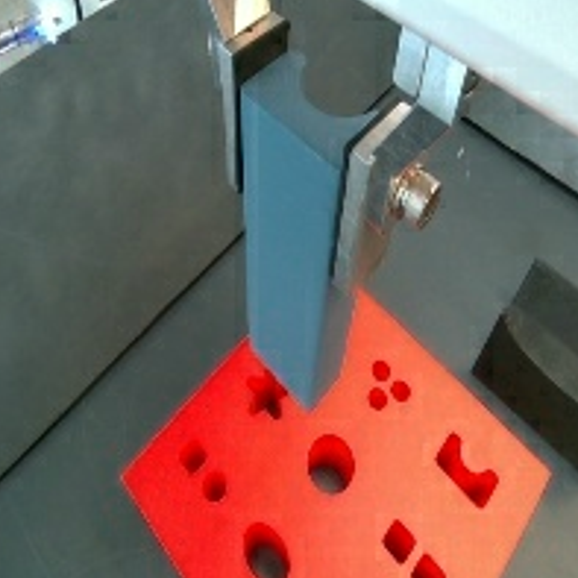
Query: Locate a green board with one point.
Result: I don't see the green board anywhere in the frame.
Query: Depth reading at the red board at (350, 529)? Answer in a sentence.
Result: In this image, the depth of the red board at (350, 529) is roughly 32.3 cm.
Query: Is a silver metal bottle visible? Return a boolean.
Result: False
